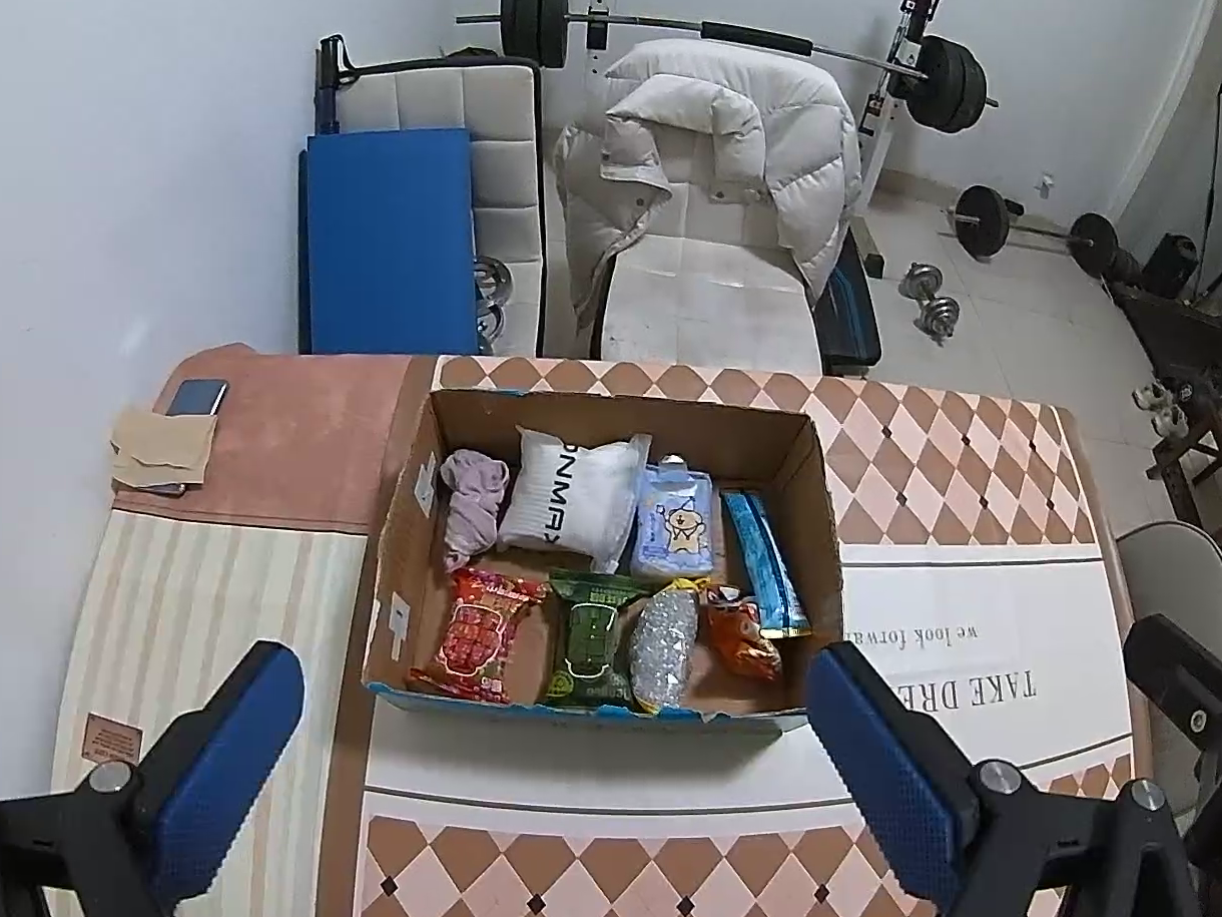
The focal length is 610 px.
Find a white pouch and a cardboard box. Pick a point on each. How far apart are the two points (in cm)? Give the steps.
White pouch: at (572, 493), depth ≈ 49.6 cm
Cardboard box: at (766, 452), depth ≈ 53.4 cm
Offset in the image plane ≈ 18.2 cm
Depth offset = 53.4 − 49.6 = 3.8 cm
Distance = √(offset in the image plane² + depth offset²) = √(18.2² + 3.8²) = 18.6 cm
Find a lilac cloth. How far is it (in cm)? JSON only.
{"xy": [477, 479], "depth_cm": 52.7}
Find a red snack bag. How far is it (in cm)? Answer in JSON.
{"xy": [488, 601], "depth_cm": 47.9}
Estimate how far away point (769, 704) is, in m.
0.463
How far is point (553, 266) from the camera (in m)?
1.440
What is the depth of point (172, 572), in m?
0.527
